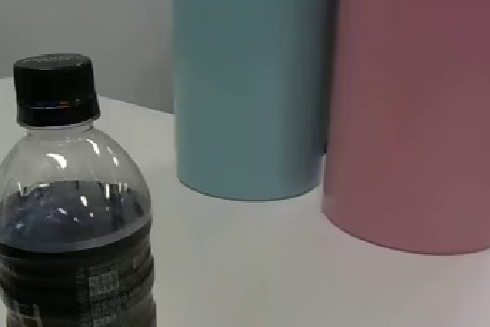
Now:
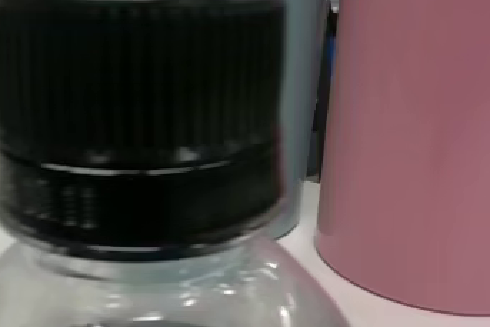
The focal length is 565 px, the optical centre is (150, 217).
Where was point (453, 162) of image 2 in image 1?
[401, 140]
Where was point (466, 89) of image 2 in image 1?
[407, 88]
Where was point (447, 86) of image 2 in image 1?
[395, 86]
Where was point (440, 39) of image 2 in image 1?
[389, 53]
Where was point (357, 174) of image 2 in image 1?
[343, 149]
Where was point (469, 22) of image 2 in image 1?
[406, 42]
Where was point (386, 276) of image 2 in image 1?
[361, 224]
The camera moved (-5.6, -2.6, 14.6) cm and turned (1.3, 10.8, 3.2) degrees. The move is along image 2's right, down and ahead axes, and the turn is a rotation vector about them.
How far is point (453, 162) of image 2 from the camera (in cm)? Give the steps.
In image 1: (401, 140)
Lens distortion: small
With the camera's turn undone = (401, 140) rotated by (-1.3, -10.8, -3.2) degrees = (278, 147)
Parallax in x = 278 - 453 = -175 px
Pixels from centre = 278 - 150 = 128 px
Depth = (focal length × move right - pixels from centre × move ahead) / parallax = (565 × (-5.6) - 128 × 14.6) / (-175) = (-3164 - 1868.8) / (-175) = -5032.8 / (-175) = 28.8 cm
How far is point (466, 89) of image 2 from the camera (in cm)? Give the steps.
In image 1: (407, 88)
Lens distortion: too large to triangulate
Estimated depth ≈ 27.0 cm
